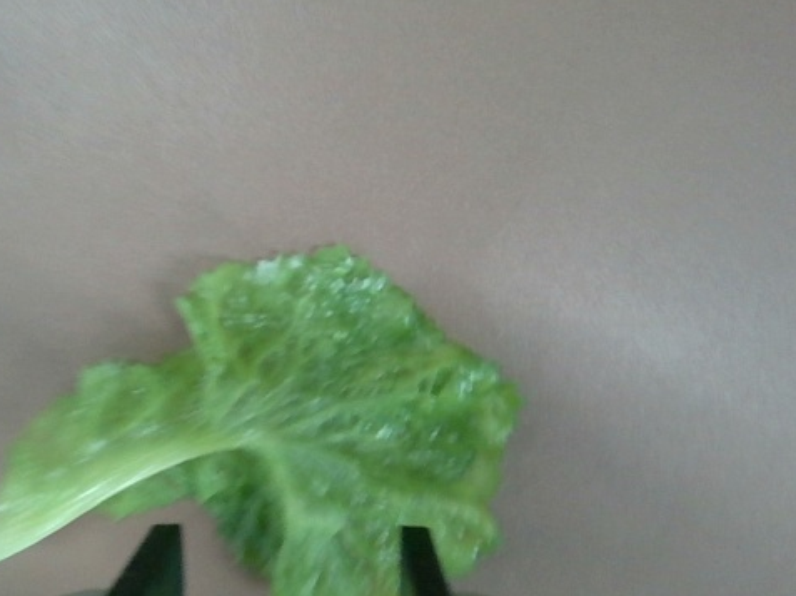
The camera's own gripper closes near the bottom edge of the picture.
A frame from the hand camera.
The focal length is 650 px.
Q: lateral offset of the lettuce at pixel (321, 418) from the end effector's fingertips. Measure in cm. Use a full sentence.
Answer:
The left/right gap between the gripper fingers and the lettuce measures 0.8 centimeters to the right.
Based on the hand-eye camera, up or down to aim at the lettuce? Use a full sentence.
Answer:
In my own camera frame, to point at the lettuce I have to go up.
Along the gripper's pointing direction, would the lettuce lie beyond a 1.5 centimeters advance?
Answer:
yes
